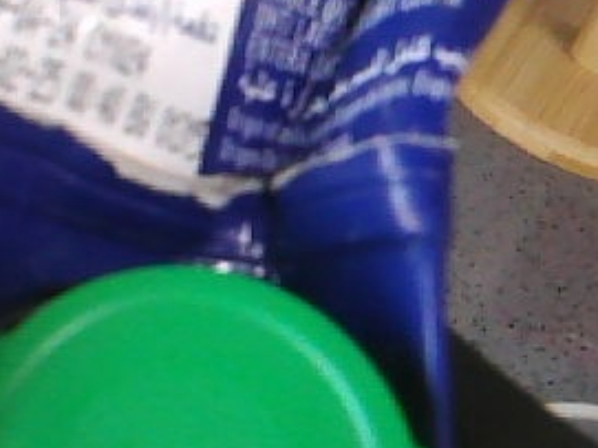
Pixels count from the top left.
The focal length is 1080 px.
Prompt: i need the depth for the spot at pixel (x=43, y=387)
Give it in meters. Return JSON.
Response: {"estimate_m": 0.072}

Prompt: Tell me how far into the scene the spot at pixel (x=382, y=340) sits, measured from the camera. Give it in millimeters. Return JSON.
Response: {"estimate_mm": 85}

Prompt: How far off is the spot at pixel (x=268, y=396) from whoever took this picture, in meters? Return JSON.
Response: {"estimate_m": 0.074}

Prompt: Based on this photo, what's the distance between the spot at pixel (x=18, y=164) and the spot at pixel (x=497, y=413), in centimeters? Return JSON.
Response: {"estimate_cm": 4.1}

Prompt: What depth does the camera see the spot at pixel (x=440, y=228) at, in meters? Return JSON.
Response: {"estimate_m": 0.081}

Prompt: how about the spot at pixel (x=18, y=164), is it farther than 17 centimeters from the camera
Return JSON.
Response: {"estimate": false}

